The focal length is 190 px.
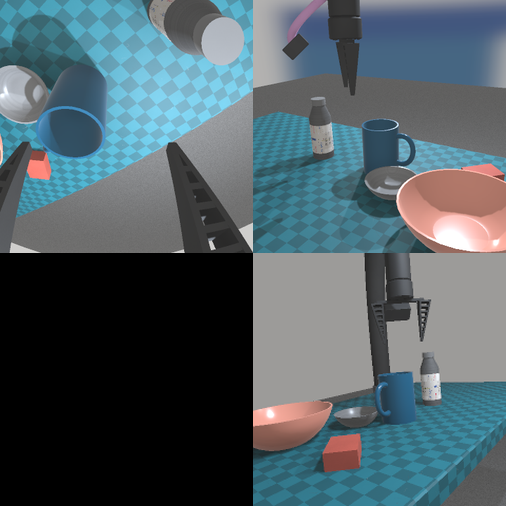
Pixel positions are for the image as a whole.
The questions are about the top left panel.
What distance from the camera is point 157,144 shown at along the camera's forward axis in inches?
13.30

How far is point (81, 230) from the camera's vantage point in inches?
96.51

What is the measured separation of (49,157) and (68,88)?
0.21 metres

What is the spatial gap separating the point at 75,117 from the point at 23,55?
0.11 metres

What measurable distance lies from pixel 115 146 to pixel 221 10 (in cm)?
27.0

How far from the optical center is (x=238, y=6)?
0.616 ft

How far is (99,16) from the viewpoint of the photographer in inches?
7.73

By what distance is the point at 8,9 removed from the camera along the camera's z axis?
17.3 cm

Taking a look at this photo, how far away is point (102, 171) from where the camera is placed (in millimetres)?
380

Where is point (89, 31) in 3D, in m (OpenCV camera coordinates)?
(-0.042, -0.114, 0.207)

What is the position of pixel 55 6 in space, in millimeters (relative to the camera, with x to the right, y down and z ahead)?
(-79, -140, 182)

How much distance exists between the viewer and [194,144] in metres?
1.37

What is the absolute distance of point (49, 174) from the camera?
359 mm
